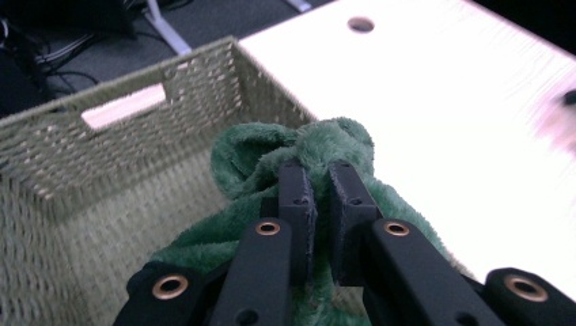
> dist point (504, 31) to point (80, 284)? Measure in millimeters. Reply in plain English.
They're about 760mm apart.
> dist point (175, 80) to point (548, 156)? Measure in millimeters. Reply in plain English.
They're about 490mm apart.
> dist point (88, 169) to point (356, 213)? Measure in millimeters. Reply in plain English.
They're about 349mm apart.
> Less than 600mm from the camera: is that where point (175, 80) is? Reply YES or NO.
YES
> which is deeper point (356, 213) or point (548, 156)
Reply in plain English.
Point (548, 156), I'd say.
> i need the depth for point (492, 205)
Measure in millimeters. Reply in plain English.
Estimated at 356mm.
